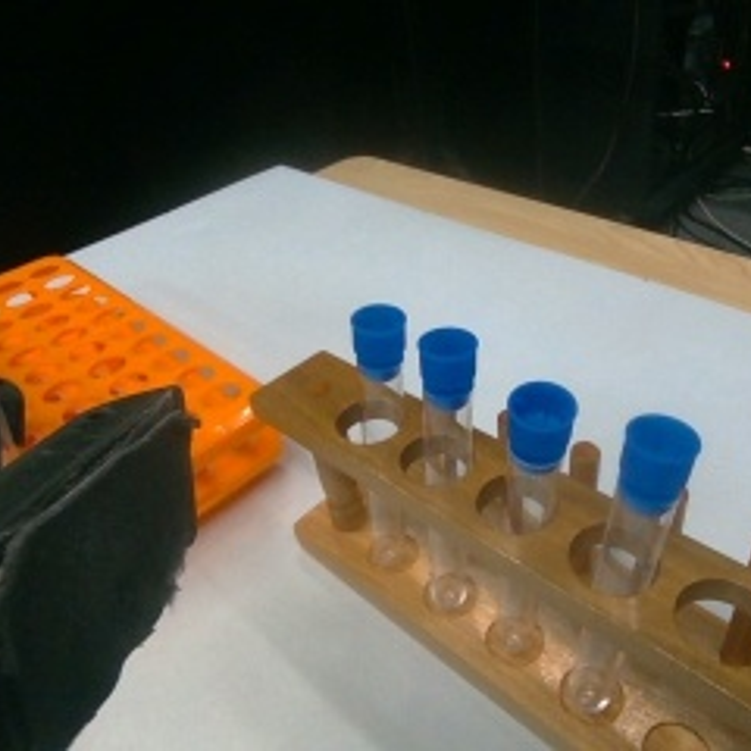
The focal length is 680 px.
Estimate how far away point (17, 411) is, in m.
0.238
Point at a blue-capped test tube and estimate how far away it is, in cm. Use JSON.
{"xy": [377, 320], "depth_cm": 19.8}
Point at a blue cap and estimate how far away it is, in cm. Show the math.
Position in the image: (661, 445)
Edges: (634, 506), (671, 420)
Size in pixels = √((671 - 634)² + (506 - 420)²) = 94 px
True size ≈ 2.1 cm
Depth = focal length × true size / size in pixels = 680 × 2.1 / 94 = 15.2 cm
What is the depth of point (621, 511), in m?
0.160
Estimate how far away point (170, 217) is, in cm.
59.2
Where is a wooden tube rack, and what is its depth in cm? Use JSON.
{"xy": [718, 696], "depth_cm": 14.5}
